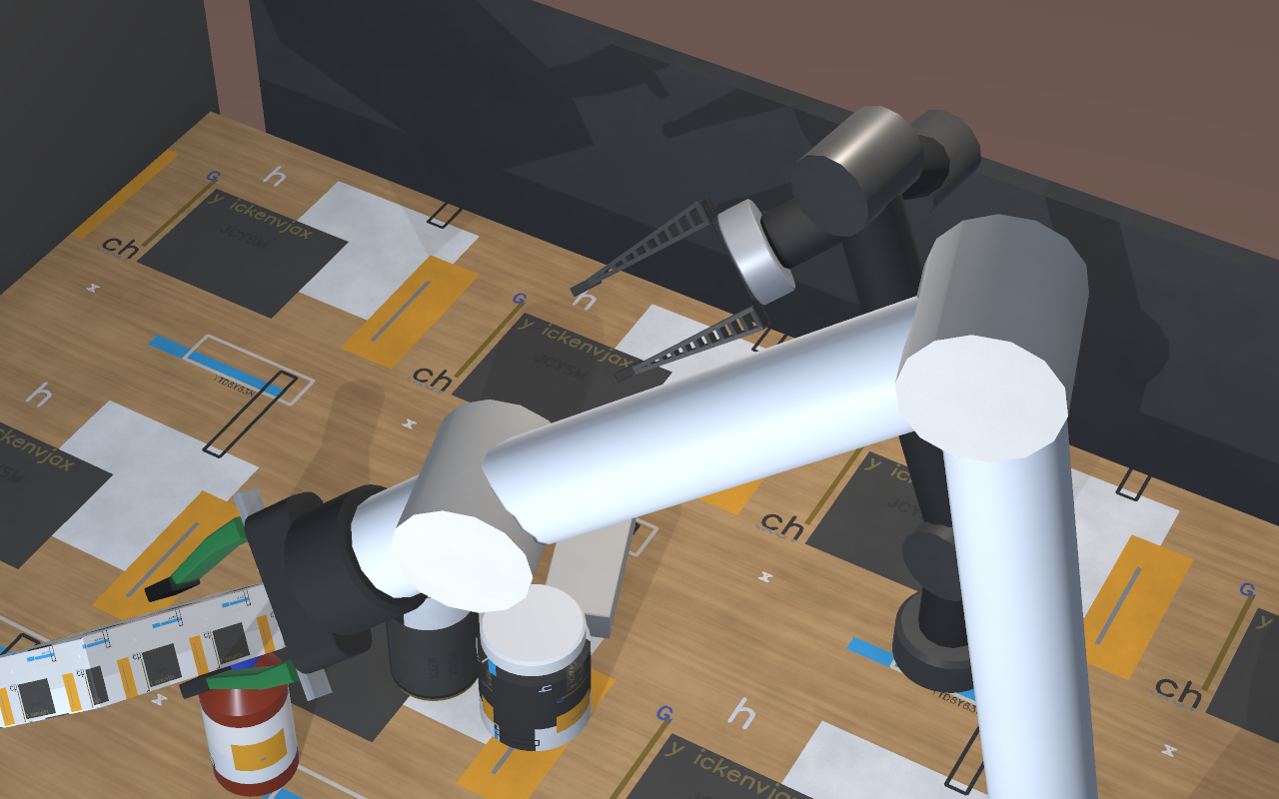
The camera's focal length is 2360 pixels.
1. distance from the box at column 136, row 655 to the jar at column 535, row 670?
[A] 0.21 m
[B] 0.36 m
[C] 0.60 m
[B] 0.36 m
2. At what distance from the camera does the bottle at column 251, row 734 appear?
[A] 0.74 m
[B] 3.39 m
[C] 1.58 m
[C] 1.58 m
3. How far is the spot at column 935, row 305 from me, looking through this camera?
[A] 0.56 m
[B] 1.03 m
[B] 1.03 m
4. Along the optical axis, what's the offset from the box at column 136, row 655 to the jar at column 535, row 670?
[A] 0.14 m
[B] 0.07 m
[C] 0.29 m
[C] 0.29 m
